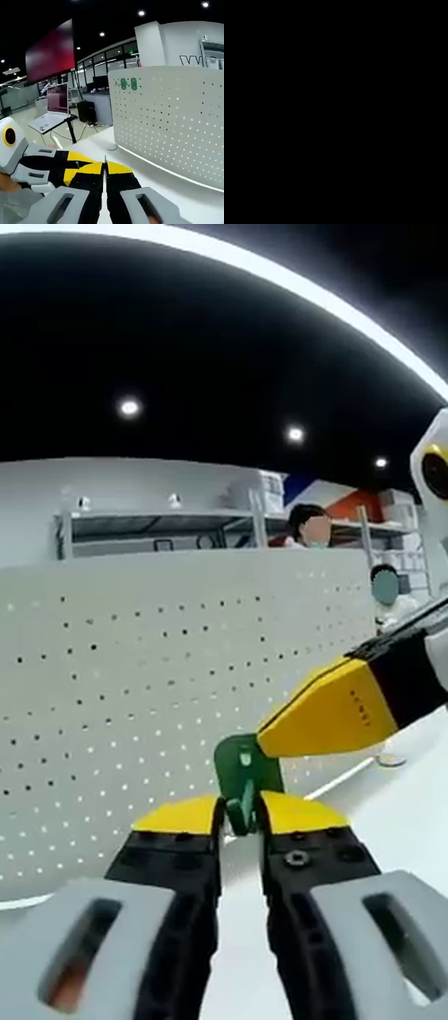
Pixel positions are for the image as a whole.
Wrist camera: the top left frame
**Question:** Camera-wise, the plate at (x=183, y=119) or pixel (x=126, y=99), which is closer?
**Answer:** The plate at (x=183, y=119) is nearer.

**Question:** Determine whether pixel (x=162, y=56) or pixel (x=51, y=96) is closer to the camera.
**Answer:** Pixel (x=51, y=96) is nearer.

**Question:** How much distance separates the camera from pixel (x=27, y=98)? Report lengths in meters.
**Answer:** Maybe 4.29 meters.

